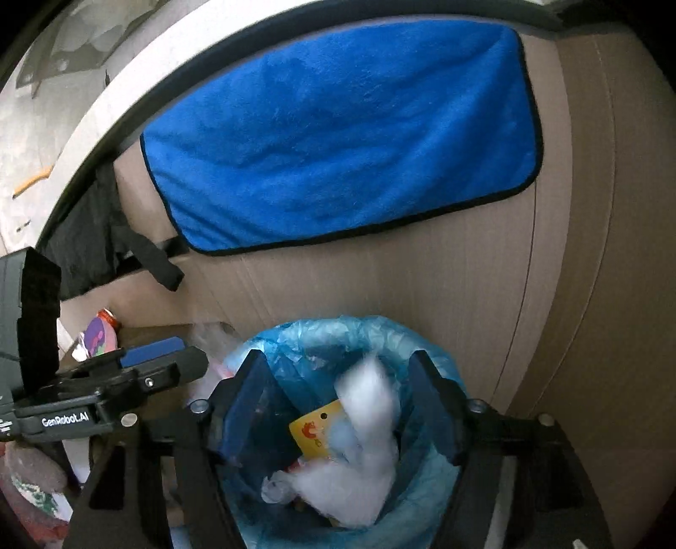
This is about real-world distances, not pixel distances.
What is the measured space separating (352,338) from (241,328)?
164 millimetres

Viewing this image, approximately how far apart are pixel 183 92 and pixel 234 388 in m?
0.260

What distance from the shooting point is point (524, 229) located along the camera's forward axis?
0.630 feet

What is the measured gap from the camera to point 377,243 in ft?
0.745

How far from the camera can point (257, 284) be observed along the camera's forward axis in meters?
0.275

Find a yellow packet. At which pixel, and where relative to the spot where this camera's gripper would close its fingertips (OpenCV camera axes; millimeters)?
(315,429), offset (-24, 122, 128)

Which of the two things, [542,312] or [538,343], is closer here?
[542,312]

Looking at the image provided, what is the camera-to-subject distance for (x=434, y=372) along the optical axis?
9.4cm

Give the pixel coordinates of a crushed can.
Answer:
(99, 336)

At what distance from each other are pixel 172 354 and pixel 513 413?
50.4cm

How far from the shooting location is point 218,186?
0.200m

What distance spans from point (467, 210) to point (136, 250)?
0.343 meters

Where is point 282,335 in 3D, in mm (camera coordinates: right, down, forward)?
(-53, 48, 253)

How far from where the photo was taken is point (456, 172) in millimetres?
169

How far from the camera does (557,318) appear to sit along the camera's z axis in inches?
8.72

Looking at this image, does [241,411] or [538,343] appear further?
[538,343]

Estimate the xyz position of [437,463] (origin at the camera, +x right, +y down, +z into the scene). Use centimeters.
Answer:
(6.1, 10.6, 12.1)

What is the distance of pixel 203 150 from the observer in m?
0.182

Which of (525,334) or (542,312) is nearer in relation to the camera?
(542,312)
